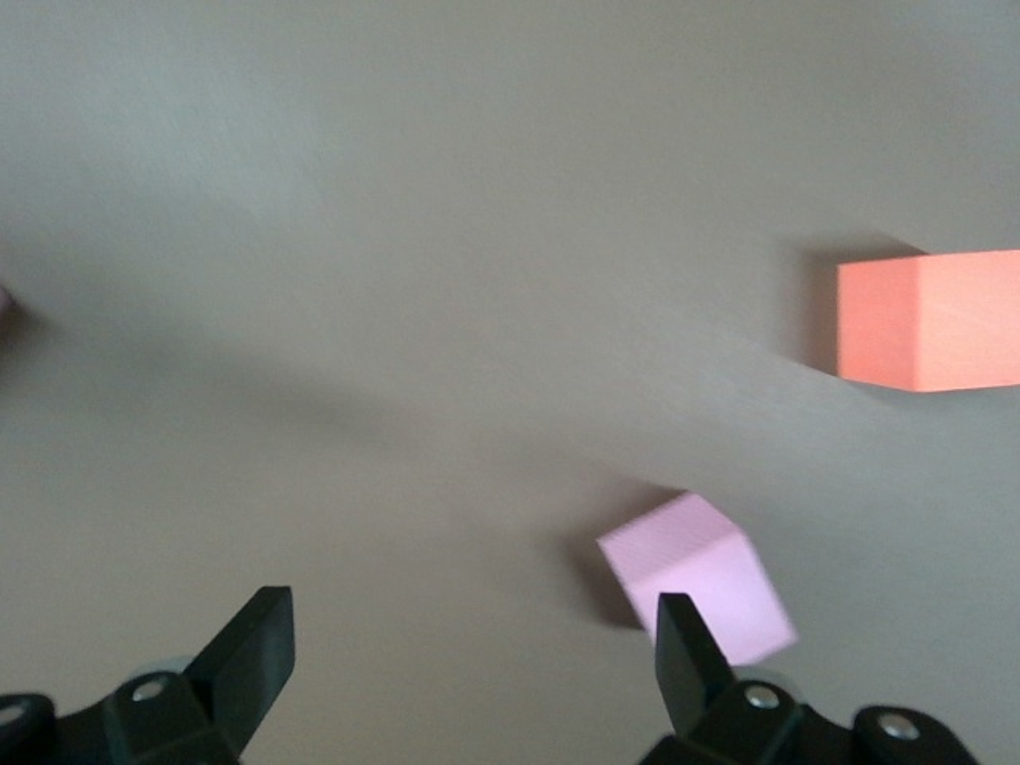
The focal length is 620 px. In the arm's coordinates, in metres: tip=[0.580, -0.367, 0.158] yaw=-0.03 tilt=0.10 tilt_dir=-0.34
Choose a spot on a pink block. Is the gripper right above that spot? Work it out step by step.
Pink block: pixel (681, 549)
Where the gripper would land: (466, 471)
Error right in the image ≈ 0.100 m
Error up in the image ≈ -0.030 m
Image right, in the arm's axes = (cos(yaw), sin(yaw)) = (cos(-0.03), sin(-0.03)) = (1.000, -0.030)
Image up, in the arm's axes = (-sin(yaw), cos(yaw)) = (0.030, 1.000)
Move = error right * image right + error up * image up = 0.100 * (1.000, -0.030) + (-0.030) * (0.030, 1.000) = (0.099, -0.033) m
Target = tip + move = (0.580, -0.367) + (0.099, -0.033) = (0.679, -0.400) m
Distance to move = sqrt(0.099^2 + (-0.033)^2) = 0.104 m
Lined up (within 0.02 m)? 0.104 >= 0.02, so no
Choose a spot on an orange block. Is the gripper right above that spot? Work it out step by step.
Orange block: pixel (929, 322)
Where the gripper would land: (466, 471)
Error right in the image ≈ 0.210 m
Error up in the image ≈ 0.074 m
Image right, in the arm's axes = (cos(yaw), sin(yaw)) = (cos(-0.03), sin(-0.03)) = (1.000, -0.030)
Image up, in the arm's axes = (-sin(yaw), cos(yaw)) = (0.030, 1.000)
Move = error right * image right + error up * image up = 0.210 * (1.000, -0.030) + 0.074 * (0.030, 1.000) = (0.212, 0.068) m
Target = tip + move = (0.580, -0.367) + (0.212, 0.068) = (0.792, -0.299) m
Distance to move = sqrt(0.212^2 + 0.068^2) = 0.223 m
Lined up (within 0.02 m)? 0.223 >= 0.02, so no
